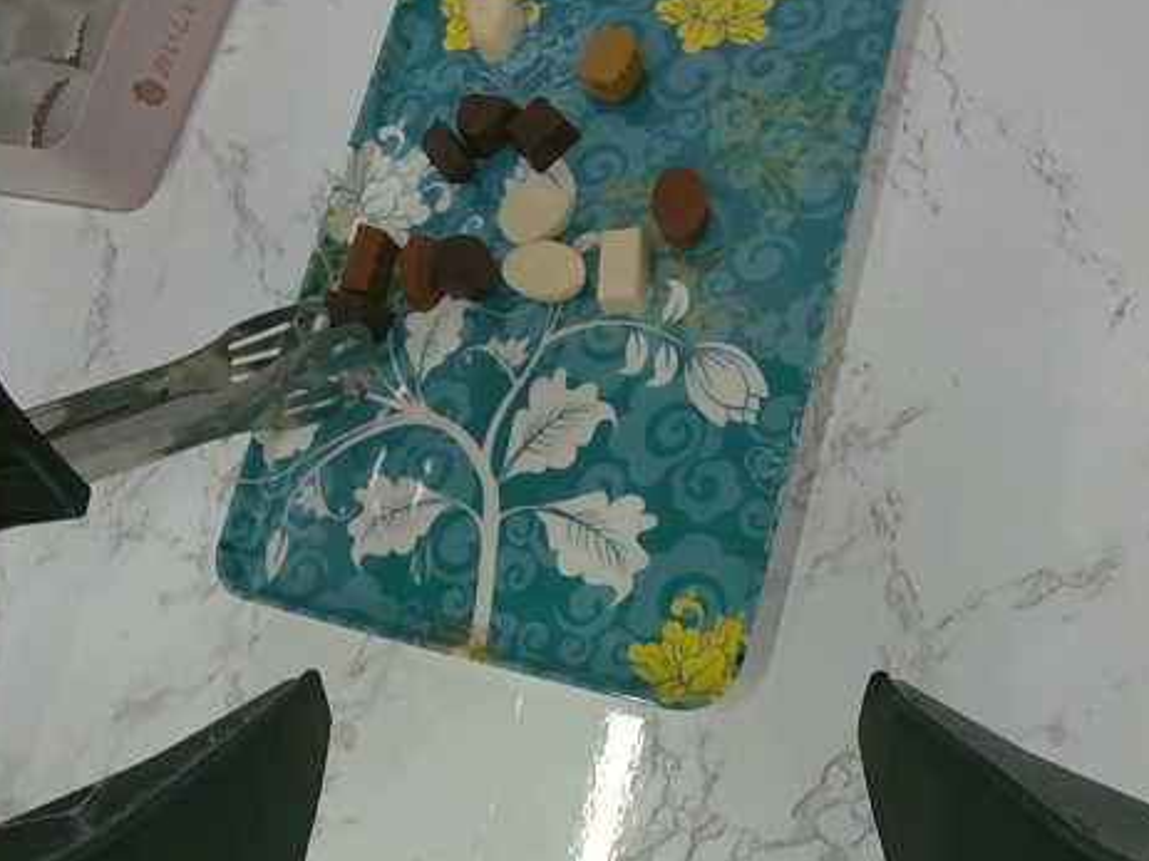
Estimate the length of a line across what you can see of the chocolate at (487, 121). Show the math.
Real size ≈ 2.9 cm
Edge pixels: (487, 95), (487, 157)
Size in the image = 157 - 95 = 62 px
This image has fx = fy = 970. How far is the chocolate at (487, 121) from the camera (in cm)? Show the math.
Distance from the camera = focal length * real size / size in the image = 970 * 2.9 / 62 = 45.4 cm
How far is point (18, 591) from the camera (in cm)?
53.4
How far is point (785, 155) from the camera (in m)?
0.43
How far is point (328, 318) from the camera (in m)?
0.46
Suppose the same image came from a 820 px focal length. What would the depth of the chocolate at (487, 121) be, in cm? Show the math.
Distance from the camera = focal length * real size / size in the image = 820 * 2.9 / 62 = 38.4 cm
